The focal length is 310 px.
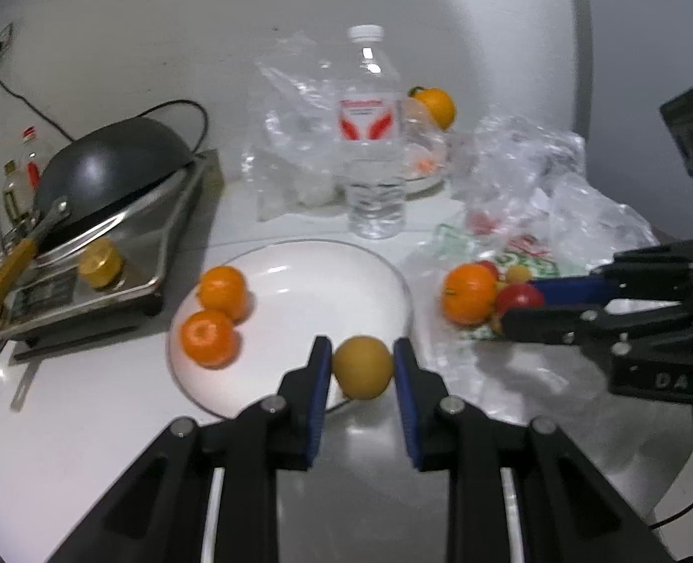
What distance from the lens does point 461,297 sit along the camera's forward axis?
19.7 centimetres

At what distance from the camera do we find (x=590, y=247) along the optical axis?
0.244 metres

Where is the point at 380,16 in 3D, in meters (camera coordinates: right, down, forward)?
(0.061, -0.528, 0.432)

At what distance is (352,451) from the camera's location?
150 mm

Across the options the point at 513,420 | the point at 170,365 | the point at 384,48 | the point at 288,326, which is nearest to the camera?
the point at 513,420

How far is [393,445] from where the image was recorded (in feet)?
0.494

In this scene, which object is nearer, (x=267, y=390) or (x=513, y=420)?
(x=513, y=420)

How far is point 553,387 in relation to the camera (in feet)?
0.520

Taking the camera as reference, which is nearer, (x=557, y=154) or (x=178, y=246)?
(x=557, y=154)

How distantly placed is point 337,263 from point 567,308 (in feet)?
0.609

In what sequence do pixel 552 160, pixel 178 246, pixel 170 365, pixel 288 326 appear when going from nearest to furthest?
pixel 170 365 → pixel 288 326 → pixel 552 160 → pixel 178 246

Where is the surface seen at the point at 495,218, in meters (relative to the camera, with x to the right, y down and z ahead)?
(0.143, -0.060, 0.264)

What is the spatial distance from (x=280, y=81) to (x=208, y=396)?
1.029 ft

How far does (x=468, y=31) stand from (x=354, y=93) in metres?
0.523

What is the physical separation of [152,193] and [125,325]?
0.494 ft

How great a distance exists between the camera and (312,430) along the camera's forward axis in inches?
2.92

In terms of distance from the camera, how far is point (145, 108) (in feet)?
1.424

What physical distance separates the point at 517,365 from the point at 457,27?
0.690 m

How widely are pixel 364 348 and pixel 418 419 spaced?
0.132 ft

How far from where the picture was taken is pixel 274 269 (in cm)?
26.7

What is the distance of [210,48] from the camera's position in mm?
406

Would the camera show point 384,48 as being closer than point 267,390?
No

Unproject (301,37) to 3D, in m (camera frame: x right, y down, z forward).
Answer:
(-0.069, -0.345, 0.326)
